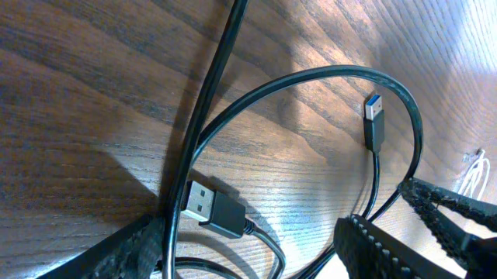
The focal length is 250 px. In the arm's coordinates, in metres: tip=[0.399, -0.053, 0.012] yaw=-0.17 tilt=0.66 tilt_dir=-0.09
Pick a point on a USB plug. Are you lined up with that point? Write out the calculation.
USB plug: at (375, 113)
Where the gripper would land if it went straight down: (226, 208)
Offset right in the image ≈ 0.114 m
Offset up in the image ≈ 0.021 m
Image right, in the arm's axes = (cos(yaw), sin(yaw)) = (cos(-0.17), sin(-0.17)) = (0.986, -0.169)
Image up, in the arm's axes = (-sin(yaw), cos(yaw)) = (0.169, 0.986)
Move = offset right × image right + offset up × image up = 0.114 × (0.986, -0.169) + 0.021 × (0.169, 0.986) = (0.116, 0.001) m
Target = tip + move = (0.399, -0.053) + (0.116, 0.001) = (0.515, -0.052) m
Length of the move = √(0.116² + 0.001²) = 0.116 m
Lined up (within 0.02 m)? 0.116 ≥ 0.02, so no
